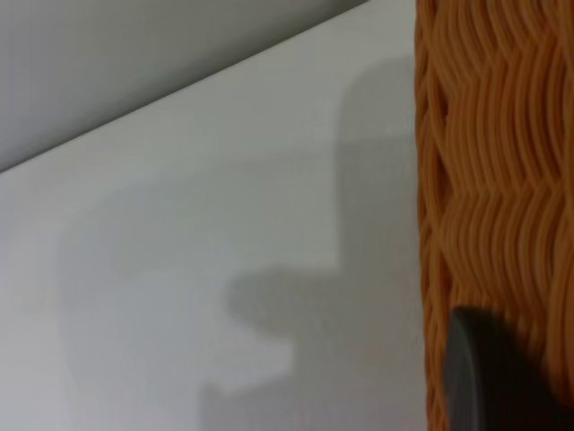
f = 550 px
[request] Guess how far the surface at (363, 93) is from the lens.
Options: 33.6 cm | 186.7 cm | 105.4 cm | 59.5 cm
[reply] 33.6 cm
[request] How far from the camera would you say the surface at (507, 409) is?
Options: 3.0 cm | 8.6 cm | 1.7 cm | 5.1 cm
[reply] 8.6 cm
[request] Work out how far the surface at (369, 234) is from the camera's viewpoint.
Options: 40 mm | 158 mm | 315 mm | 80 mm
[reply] 315 mm
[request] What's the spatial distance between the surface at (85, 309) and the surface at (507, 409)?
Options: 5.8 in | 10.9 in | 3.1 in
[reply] 10.9 in
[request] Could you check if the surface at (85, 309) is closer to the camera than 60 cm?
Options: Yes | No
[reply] Yes
